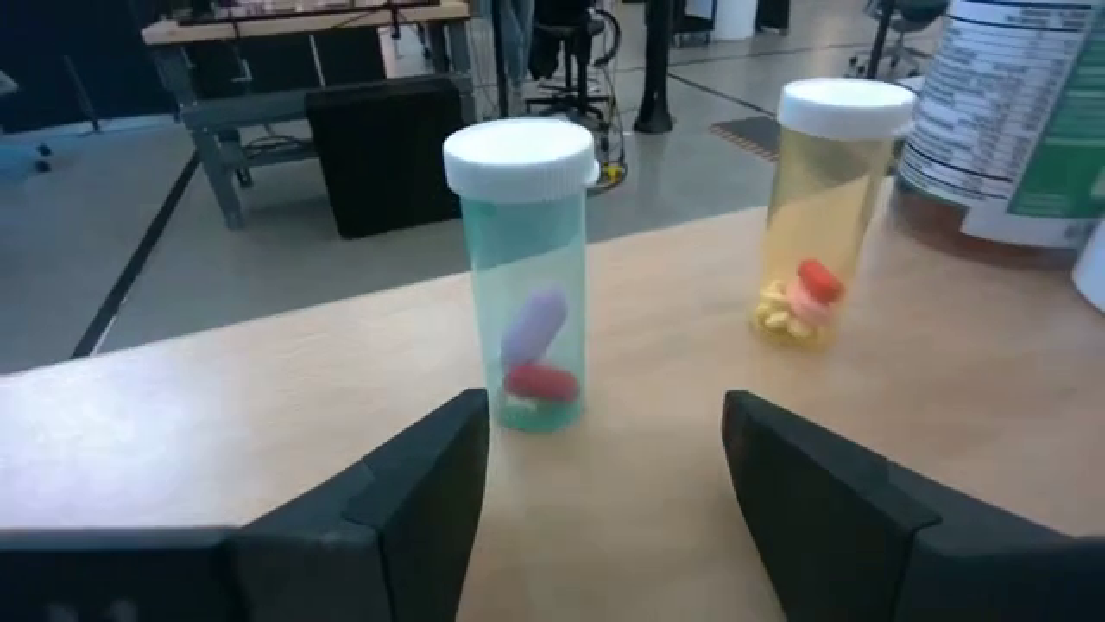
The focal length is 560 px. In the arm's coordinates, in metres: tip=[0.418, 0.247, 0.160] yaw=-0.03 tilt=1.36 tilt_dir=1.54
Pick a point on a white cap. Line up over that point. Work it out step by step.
White cap: pixel (520, 161)
Where the gripper would land: (606, 437)
Error right in the picture ≈ -0.017 m
Error up in the picture ≈ 0.013 m
Picture right, in the arm's axes = (cos(yaw), sin(yaw)) = (cos(-0.03), sin(-0.03)) = (1.000, -0.030)
Picture up, in the arm's axes = (-sin(yaw), cos(yaw)) = (0.030, 1.000)
Move = error right × picture right + error up × picture up = -0.017 × (1.000, -0.030) + 0.013 × (0.030, 1.000) = (-0.017, 0.014) m
Goal = tip + move = (0.418, 0.247) + (-0.017, 0.014) = (0.401, 0.261) m
Length of the move = √((-0.017)² + 0.014²) = 0.022 m
Lined up to begin with (within 0.02 m)? 0.022 ≥ 0.02, so no
